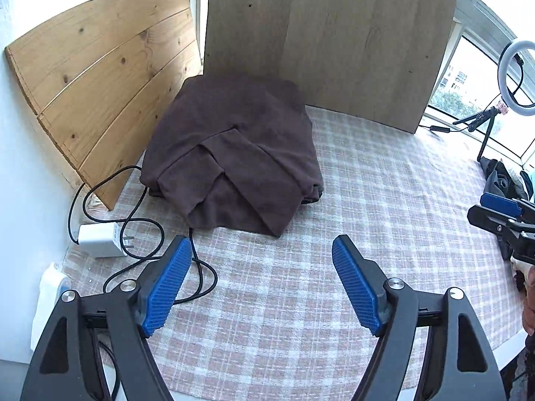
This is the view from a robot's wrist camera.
width of the brown garment in scene - 10.2 inches
proximity winner the wooden boards vs the checked cloth - the wooden boards
